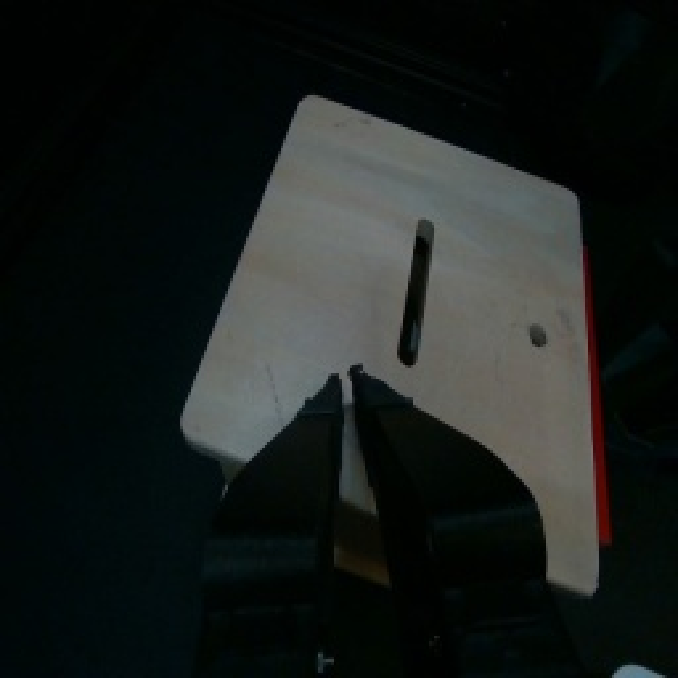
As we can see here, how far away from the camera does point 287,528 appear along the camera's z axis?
6.3 cm

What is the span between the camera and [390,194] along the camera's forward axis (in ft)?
0.587

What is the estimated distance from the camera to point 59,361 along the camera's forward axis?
26.0 centimetres

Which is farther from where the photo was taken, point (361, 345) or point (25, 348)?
point (25, 348)

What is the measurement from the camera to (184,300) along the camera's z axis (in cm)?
28.6

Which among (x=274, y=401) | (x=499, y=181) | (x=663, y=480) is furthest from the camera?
(x=663, y=480)

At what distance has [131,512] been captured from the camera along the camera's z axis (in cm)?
23.4

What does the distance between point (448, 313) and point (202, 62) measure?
1.078ft

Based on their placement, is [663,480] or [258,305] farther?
[663,480]

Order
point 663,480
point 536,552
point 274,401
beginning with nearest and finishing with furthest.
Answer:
point 536,552 < point 274,401 < point 663,480

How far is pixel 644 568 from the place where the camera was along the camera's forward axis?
254mm

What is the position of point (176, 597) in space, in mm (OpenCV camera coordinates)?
(-89, 103, 222)

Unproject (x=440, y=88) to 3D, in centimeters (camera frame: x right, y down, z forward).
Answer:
(9.9, -18.6, 40.5)

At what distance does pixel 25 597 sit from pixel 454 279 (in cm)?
24.5

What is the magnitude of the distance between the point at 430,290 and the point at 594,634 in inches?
7.70

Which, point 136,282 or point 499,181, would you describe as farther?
point 136,282

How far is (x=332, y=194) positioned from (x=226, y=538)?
132 mm

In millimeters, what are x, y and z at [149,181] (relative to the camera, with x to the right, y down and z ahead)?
(-148, -93, 319)

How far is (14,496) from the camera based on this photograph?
22.9 centimetres

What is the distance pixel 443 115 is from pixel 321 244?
11.13 inches

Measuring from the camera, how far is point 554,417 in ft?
0.488

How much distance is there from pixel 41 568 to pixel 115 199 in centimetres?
19.4

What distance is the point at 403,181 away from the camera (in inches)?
7.19
